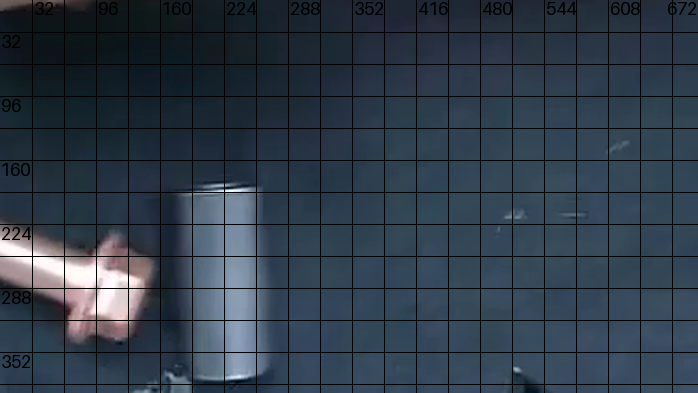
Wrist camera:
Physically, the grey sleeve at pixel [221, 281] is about 37 millimeters in length.
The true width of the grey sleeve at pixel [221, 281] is 17 millimeters.
